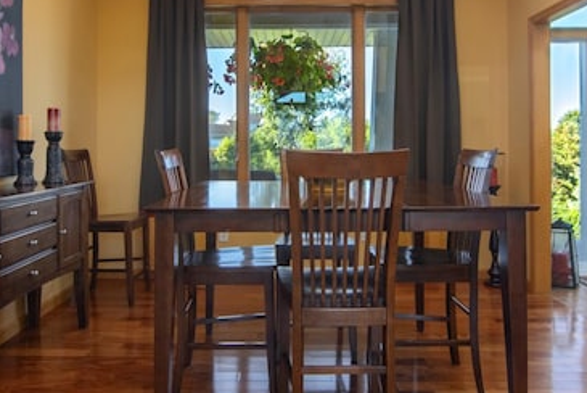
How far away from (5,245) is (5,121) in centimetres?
89

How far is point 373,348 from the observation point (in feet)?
8.04

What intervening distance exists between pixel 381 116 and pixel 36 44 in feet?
8.90

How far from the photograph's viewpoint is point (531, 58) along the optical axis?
3.97 metres

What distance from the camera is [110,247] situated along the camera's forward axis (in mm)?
4430

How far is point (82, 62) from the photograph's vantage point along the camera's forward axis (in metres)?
4.01

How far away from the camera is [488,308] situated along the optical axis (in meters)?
3.66

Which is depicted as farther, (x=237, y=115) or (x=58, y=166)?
(x=237, y=115)

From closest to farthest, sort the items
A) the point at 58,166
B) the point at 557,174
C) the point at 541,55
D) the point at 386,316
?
1. the point at 386,316
2. the point at 58,166
3. the point at 541,55
4. the point at 557,174

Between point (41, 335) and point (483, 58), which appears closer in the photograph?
point (41, 335)

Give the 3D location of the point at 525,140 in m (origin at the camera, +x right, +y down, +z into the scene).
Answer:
(1.75, -0.43, 4.12)

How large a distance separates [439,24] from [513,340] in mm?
3052

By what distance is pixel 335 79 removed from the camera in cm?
445

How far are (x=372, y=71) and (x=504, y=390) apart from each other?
2.79m

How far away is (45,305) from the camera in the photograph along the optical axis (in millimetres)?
3517

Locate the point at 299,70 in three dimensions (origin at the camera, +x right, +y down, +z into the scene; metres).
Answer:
(0.05, -0.97, 4.01)

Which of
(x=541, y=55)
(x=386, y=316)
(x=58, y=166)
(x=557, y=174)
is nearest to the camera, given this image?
(x=386, y=316)

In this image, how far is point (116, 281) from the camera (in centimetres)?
429

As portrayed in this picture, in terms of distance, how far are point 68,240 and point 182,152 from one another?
1.53m

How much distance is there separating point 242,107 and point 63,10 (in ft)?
5.13

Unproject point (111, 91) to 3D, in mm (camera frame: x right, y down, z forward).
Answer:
(-1531, -890, 4383)

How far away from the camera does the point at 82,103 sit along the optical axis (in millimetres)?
4056

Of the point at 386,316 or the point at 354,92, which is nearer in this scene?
the point at 386,316
